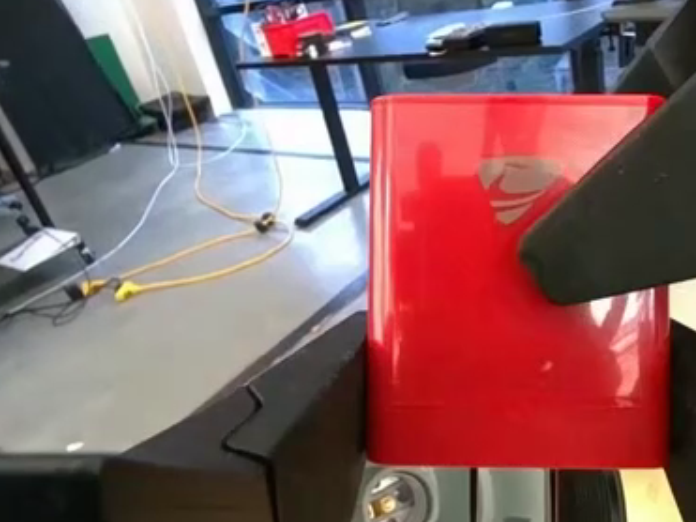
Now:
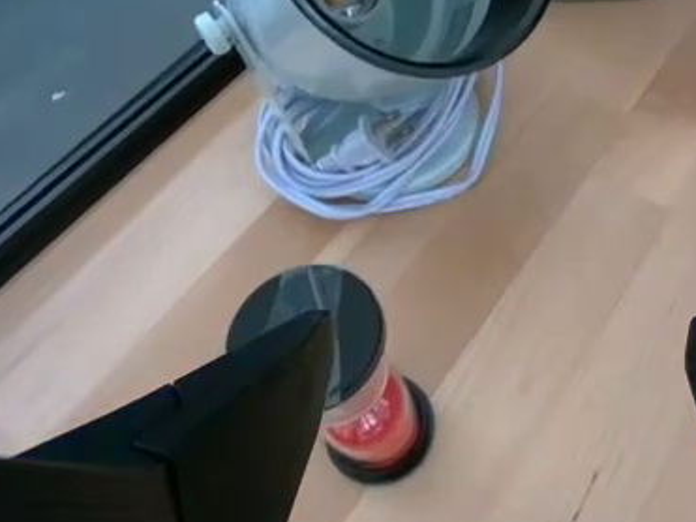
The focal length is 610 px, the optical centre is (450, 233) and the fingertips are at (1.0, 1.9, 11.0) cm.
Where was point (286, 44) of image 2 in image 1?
out of view
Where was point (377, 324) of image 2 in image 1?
out of view
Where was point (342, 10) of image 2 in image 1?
[385, 520]
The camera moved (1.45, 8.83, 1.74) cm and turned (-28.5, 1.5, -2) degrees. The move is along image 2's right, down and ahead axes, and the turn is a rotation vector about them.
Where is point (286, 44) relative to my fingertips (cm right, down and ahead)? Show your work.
In image 1: out of view, so can't triangulate
Estimated depth ≈ 23.7 cm
Right of the camera = (x - centre x) * depth / focal length = (286 - 450) * 23.7 / 610 = -6.4 cm
Down from the camera = (y - centre y) * depth / focal length = (44 - 233) * 23.7 / 610 = -7.3 cm
Offset = (right, down, depth) - fingertips = (-6.4, -7.3, 23.7) - (1.0, 1.9, 11.0) = (-7.4, -9.2, 12.7) cm
Between the fingers? no
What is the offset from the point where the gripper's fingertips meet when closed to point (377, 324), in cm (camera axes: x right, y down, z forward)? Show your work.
In image 1: out of view, so can't triangulate
Estimated depth ≈ 17.7 cm
Right of the camera = (x - centre x) * depth / focal length = (377 - 450) * 17.7 / 610 = -2.1 cm
Down from the camera = (y - centre y) * depth / focal length = (324 - 233) * 17.7 / 610 = 2.6 cm
Offset = (right, down, depth) - fingertips = (-2.1, 2.6, 17.7) - (1.0, 1.9, 11.0) = (-3.1, 0.7, 6.7) cm
Between the fingers? no
